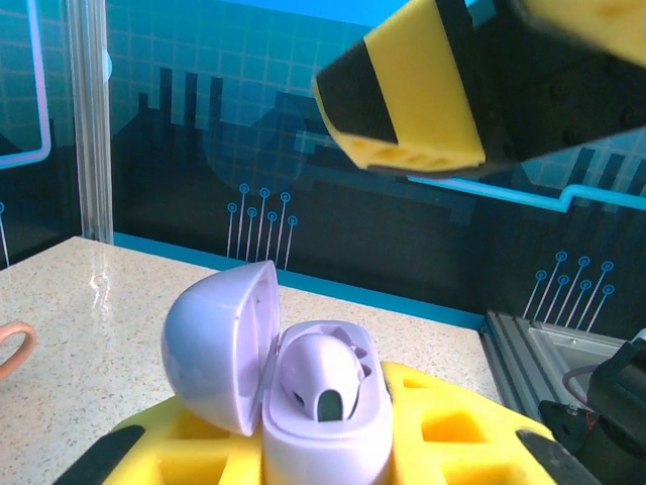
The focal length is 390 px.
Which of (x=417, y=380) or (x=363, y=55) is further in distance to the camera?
(x=363, y=55)

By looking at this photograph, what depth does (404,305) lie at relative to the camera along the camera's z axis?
684 millimetres

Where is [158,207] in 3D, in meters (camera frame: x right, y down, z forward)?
(-0.300, -0.063, 0.717)

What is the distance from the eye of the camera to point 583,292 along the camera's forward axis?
2.126 feet

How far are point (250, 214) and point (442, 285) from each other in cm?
35.7

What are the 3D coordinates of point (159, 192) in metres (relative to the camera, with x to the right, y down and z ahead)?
(-0.293, -0.089, 0.705)

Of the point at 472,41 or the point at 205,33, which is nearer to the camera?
the point at 472,41

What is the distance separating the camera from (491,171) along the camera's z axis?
0.453 ft

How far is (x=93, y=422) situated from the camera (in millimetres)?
361

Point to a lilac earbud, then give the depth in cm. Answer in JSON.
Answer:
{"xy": [321, 379], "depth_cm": 5.9}

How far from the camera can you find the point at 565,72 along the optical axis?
0.120 m

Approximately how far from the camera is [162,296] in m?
0.567

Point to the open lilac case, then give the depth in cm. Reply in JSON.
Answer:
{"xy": [323, 433], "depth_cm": 5.3}

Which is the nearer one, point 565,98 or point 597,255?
point 565,98

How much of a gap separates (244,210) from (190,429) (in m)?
0.645

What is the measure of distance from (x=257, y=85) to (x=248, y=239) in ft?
0.861

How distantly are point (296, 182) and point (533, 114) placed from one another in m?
0.545

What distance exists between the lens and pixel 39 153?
0.593 metres

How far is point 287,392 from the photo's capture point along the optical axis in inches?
2.46
